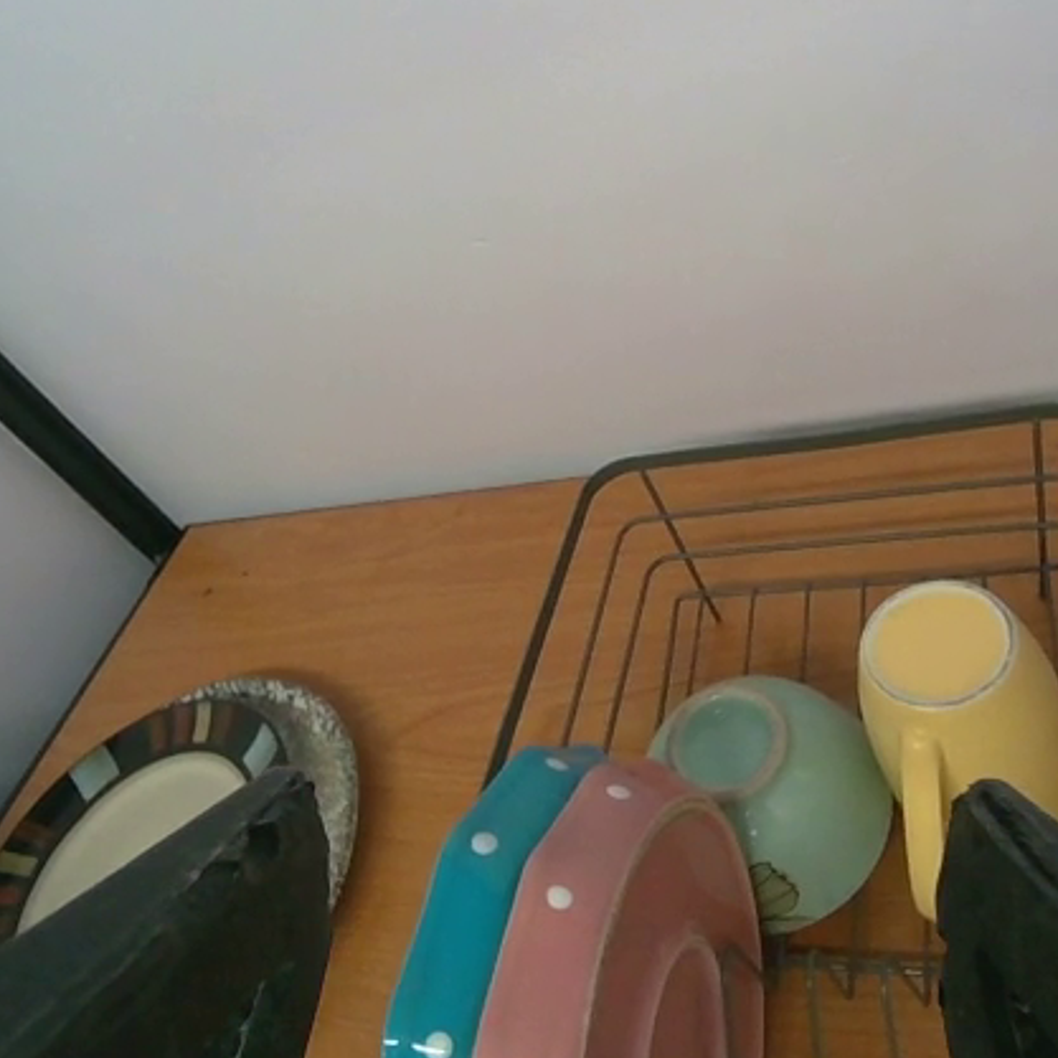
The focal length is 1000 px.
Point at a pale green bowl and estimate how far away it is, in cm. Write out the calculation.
Pixel: (790, 795)
Edge pixels: (720, 683), (854, 892)
Apparent size = √((854 - 720)² + (892 - 683)²) = 248 px
Actual size ≈ 10.2 cm
Depth = focal length · actual size / apparent size = 1000 · 10.2 / 248 = 41.1 cm
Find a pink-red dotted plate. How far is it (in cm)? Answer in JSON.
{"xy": [625, 934], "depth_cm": 28.9}
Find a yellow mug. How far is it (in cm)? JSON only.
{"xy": [967, 693], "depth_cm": 34.9}
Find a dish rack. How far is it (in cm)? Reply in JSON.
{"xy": [828, 437], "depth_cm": 63.2}
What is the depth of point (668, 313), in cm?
59.8
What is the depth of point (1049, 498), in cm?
54.5
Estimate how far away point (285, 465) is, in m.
0.801
